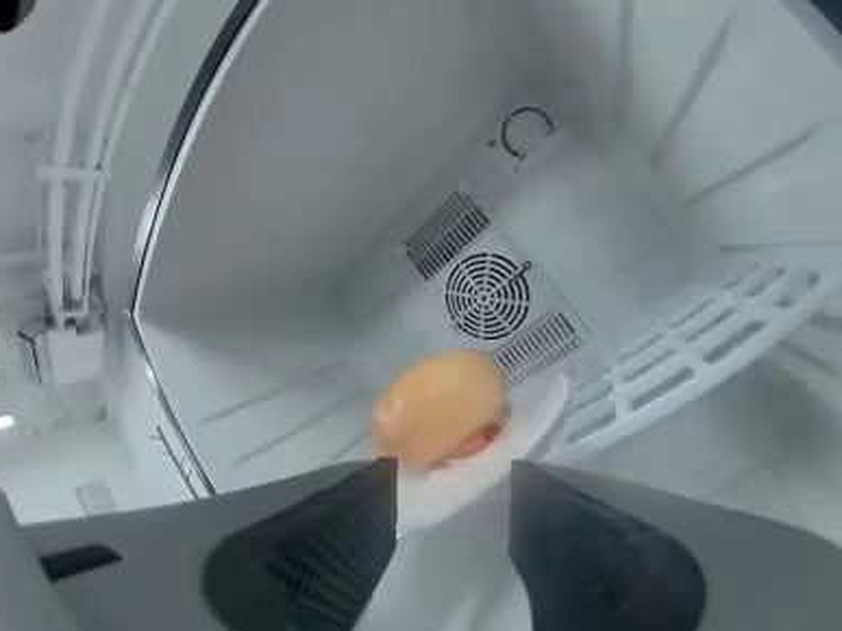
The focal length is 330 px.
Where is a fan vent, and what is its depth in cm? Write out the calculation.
Pixel: (486, 294)
Opposite edges: (487, 253), (487, 340)
Size in the image = 340 - 253 = 87 px
Real size ~ 8.3 cm
Depth = focal length * real size / size in the image = 330 * 8.3 / 87 = 31.5 cm
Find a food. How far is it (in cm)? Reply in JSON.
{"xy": [440, 399], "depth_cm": 16.2}
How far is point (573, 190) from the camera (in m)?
0.26
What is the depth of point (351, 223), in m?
0.31
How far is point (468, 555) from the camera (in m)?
0.29
